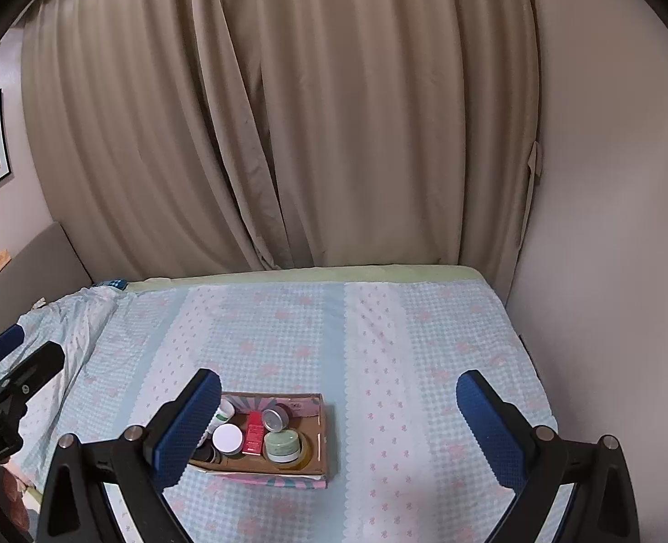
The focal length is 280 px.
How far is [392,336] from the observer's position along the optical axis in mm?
740

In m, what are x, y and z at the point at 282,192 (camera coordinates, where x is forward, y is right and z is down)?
(0.939, -0.178, -0.276)

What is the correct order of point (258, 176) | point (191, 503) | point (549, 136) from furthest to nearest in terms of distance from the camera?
point (258, 176), point (549, 136), point (191, 503)

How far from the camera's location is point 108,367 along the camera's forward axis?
0.680 meters

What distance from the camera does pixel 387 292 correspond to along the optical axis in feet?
2.898

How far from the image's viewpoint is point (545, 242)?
71.4 cm

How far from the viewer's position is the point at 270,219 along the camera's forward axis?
100.5cm

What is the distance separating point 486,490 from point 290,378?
21.17 inches

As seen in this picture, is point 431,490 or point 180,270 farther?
point 180,270

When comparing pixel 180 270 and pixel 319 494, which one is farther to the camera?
pixel 180 270

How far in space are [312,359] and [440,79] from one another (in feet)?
2.811

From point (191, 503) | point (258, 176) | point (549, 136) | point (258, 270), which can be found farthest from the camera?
point (258, 270)

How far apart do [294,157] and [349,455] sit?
2.733 feet

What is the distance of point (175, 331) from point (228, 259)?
382 mm

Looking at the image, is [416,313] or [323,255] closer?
[416,313]

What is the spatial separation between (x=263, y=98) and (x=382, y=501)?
42.92 inches

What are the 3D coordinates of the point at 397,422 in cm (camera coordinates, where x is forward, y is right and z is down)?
(53.9, 14.0, 33.0)

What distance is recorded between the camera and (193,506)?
39.0cm

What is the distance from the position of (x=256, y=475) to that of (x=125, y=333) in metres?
0.763

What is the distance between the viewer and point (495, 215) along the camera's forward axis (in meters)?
0.875

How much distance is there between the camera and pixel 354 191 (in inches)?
33.51

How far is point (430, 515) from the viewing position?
14.01 inches

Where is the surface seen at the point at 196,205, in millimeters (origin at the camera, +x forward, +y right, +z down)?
(921, -499, -249)
